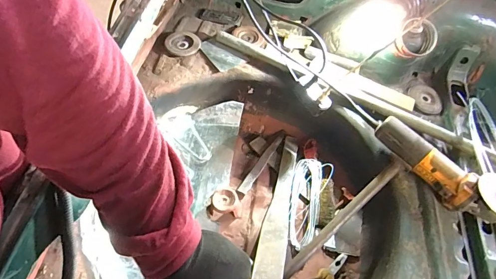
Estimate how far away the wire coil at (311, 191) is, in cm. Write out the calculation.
Edges: (317, 159), (292, 245)
Physical size ≈ 20.4 cm
Apparent size = √((317 - 292)² + (245 - 159)²) = 90 px
Focal length ≈ 350 px
Distance from the camera = focal length × physical size / apparent size = 350 × 20.4 / 90 = 79.3 cm
